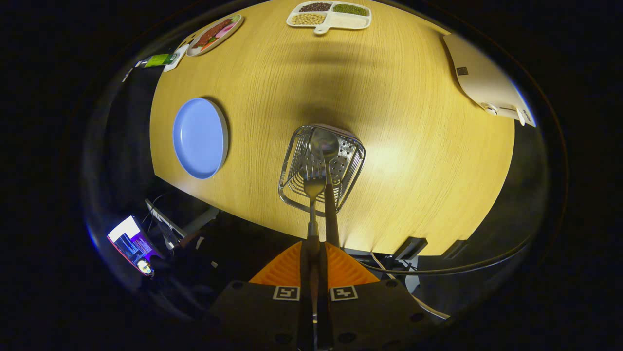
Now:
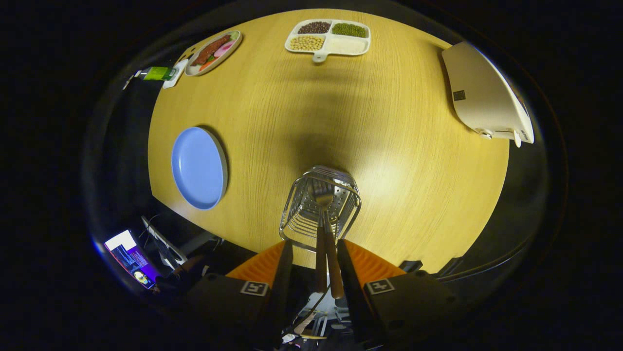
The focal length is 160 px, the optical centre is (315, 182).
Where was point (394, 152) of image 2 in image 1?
[399, 116]
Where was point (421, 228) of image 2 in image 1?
[427, 200]
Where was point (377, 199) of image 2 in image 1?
[383, 163]
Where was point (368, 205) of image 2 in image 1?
[372, 169]
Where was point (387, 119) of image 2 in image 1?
[390, 84]
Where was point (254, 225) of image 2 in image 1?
[254, 193]
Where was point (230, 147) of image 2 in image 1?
[232, 113]
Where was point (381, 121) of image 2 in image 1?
[384, 85]
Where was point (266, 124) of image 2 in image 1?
[268, 89]
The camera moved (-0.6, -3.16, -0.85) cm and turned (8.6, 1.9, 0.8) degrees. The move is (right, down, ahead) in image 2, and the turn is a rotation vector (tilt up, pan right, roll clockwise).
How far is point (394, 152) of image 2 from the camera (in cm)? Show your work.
Match in image 1: (399, 116)
Lens distortion: too large to triangulate
Depth ~ 23.0 cm
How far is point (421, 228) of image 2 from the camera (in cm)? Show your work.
Match in image 1: (427, 200)
Lens distortion: too large to triangulate
Depth ~ 25.0 cm
